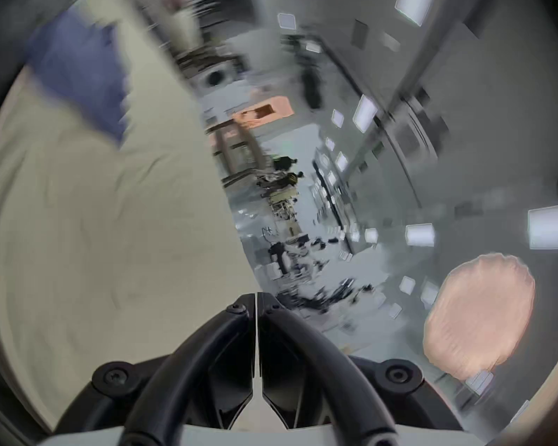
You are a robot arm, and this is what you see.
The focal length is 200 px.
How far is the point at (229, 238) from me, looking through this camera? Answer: 969mm.
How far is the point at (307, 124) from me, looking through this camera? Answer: 7178mm.
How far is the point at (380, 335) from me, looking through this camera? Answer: 2386mm.
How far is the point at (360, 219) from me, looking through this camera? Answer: 7631mm.
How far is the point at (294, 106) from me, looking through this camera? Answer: 7225mm.
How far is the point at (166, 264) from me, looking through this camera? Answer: 439mm.
